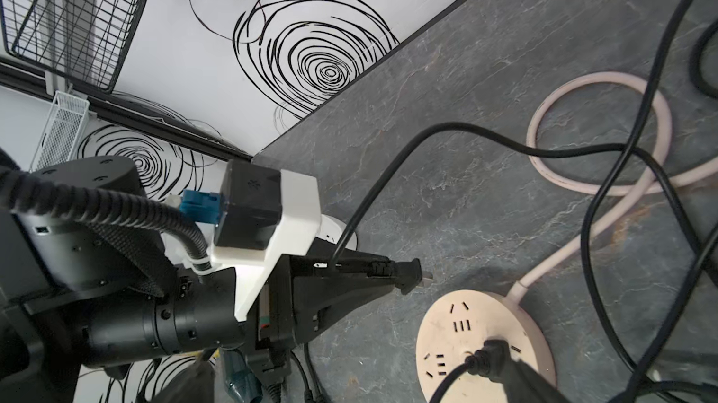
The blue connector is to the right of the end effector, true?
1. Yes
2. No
2
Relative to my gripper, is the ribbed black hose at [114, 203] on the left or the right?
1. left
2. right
1
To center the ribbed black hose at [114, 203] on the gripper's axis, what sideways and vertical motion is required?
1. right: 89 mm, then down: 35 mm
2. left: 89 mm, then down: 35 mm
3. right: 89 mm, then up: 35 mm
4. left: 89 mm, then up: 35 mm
4
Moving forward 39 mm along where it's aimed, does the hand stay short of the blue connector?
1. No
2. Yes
2
